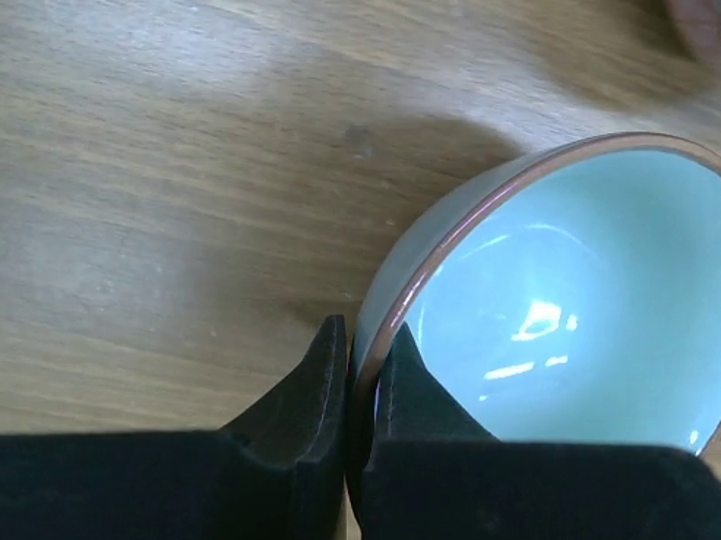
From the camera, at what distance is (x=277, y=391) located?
0.319 ft

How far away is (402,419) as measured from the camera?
0.08 m

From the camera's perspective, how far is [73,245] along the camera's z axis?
17.1 cm

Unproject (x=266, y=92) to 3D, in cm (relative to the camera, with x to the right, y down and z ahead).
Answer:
(-2.7, -5.1, 16.6)

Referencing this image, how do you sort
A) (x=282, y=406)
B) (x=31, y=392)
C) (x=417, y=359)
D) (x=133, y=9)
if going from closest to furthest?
(x=282, y=406), (x=417, y=359), (x=133, y=9), (x=31, y=392)

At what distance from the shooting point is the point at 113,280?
0.17 m

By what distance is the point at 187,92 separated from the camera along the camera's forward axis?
0.537 ft

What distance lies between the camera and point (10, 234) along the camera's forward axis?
0.550ft

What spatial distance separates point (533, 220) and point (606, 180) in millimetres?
25

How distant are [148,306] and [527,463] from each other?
16.4 cm

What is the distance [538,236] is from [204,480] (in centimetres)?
15.1

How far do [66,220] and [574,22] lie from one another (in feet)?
0.54

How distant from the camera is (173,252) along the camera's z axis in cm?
17.5

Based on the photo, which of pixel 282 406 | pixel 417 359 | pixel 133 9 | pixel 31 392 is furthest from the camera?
pixel 31 392

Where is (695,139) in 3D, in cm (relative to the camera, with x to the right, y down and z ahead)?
(11.6, -4.5, 19.0)

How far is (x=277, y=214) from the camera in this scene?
0.18 metres

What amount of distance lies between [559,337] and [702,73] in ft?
0.33

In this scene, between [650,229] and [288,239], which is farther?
[288,239]

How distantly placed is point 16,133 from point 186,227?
5.0cm

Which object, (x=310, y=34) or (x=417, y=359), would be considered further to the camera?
(x=310, y=34)

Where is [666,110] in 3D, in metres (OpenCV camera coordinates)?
(0.103, -0.054, 0.185)

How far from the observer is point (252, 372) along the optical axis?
0.622 ft

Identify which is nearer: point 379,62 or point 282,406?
point 282,406
